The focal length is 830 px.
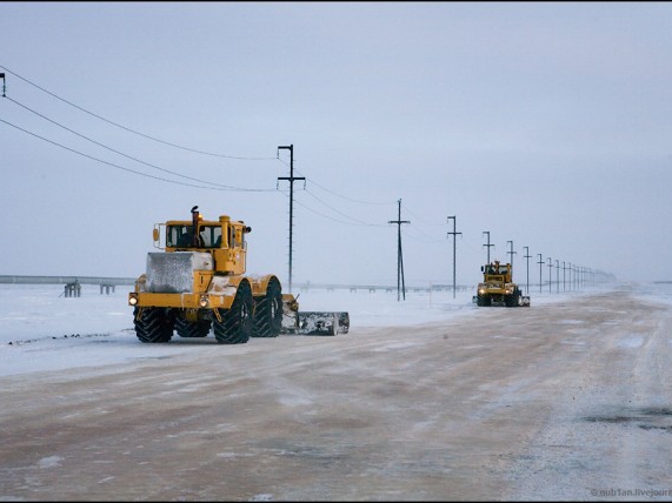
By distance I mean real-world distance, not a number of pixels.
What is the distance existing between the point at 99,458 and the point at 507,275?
56.9 meters

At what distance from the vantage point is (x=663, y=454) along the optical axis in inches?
329

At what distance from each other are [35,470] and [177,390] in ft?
18.5

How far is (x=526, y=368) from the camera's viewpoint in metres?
16.7

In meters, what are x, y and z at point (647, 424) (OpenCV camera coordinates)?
(3.82, 2.13, 10.17)

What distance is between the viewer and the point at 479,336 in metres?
26.2

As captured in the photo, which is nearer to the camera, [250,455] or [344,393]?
[250,455]

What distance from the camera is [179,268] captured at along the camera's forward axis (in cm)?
2207

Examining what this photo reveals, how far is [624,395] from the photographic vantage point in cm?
1269

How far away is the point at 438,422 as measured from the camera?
33.9ft

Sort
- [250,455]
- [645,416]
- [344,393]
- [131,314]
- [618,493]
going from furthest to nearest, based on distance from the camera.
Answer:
[131,314] → [344,393] → [645,416] → [250,455] → [618,493]

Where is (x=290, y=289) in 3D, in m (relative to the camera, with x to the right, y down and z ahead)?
(-2.59, 2.16, 46.67)

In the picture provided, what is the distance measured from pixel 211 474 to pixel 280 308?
1907 cm

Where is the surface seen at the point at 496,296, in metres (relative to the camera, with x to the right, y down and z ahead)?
(11.99, 3.39, 62.11)

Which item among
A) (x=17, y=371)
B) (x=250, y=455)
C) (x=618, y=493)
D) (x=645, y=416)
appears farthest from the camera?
(x=17, y=371)

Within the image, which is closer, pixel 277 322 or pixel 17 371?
pixel 17 371

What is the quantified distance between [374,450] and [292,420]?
2.10 meters

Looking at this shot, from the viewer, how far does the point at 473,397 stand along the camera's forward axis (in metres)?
12.5

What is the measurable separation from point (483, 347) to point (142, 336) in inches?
369

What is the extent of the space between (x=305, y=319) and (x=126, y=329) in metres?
6.16

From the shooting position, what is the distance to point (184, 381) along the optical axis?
14475 millimetres

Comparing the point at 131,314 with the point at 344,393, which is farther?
the point at 131,314

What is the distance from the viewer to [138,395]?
1263 cm
